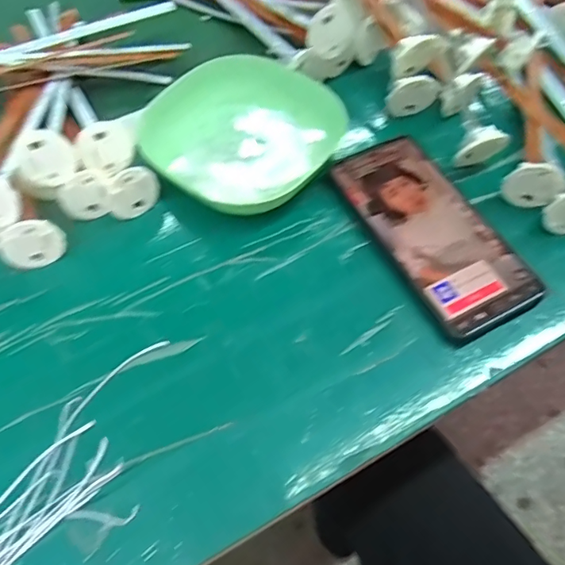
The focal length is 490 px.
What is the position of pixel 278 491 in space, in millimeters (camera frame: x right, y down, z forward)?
(-3, 120, 275)

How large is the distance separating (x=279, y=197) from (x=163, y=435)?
0.185 metres

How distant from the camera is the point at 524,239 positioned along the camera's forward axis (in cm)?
36.4

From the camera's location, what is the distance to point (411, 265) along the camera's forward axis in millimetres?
333

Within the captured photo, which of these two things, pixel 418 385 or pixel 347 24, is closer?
pixel 418 385

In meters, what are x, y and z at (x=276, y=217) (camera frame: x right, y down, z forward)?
(-0.005, -0.048, 0.361)

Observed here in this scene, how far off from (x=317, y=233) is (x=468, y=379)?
0.143 m

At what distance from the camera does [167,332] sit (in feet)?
1.020

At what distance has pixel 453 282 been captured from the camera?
32.6 centimetres

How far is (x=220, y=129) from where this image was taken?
42.0 centimetres

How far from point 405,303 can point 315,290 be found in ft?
0.199

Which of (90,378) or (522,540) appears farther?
(522,540)

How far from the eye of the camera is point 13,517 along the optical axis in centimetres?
25.3

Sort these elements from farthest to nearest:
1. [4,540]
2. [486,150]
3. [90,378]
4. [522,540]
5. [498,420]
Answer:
[498,420]
[522,540]
[486,150]
[90,378]
[4,540]

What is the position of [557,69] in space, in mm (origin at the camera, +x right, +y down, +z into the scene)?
(232, -179, 420)

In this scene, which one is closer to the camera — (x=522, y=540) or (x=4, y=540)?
(x=4, y=540)

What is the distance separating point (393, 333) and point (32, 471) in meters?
0.230

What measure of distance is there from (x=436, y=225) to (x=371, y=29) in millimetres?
200

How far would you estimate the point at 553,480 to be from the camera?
97.7cm

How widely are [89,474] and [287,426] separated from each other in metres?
0.116

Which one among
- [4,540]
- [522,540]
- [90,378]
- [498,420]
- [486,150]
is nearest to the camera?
[4,540]

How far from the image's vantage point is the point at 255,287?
0.332 m

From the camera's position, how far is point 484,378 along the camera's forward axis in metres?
0.299
